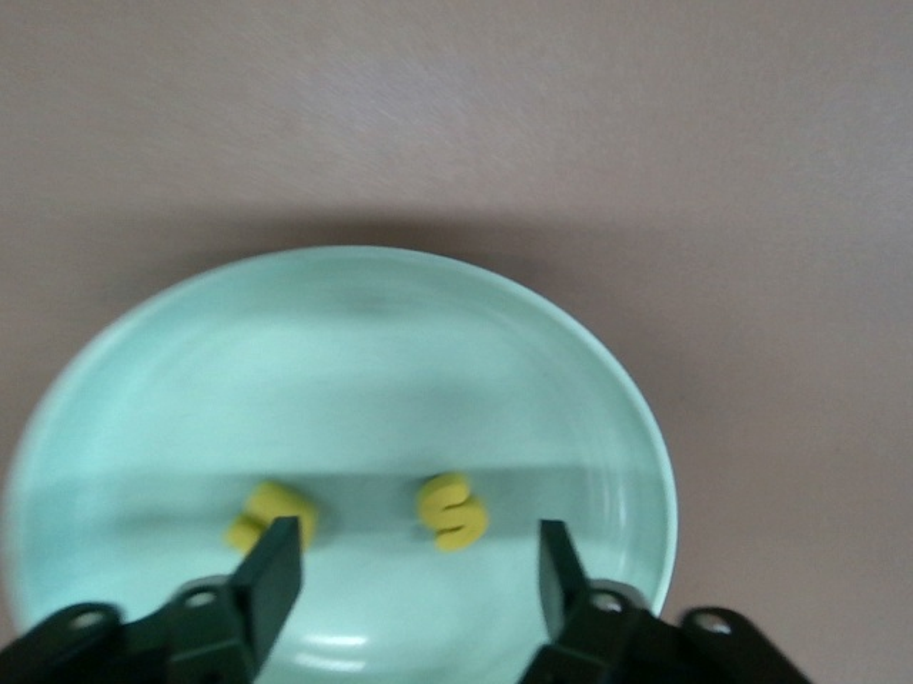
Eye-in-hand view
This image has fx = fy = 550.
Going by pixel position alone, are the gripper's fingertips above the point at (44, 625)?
yes
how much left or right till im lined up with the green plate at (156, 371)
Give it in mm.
left by 79 millimeters
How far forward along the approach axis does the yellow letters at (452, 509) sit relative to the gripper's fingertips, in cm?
2.0 centimeters
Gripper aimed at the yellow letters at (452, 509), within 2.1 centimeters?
yes
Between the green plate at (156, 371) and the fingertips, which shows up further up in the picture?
the green plate at (156, 371)
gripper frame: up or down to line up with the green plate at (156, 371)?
up
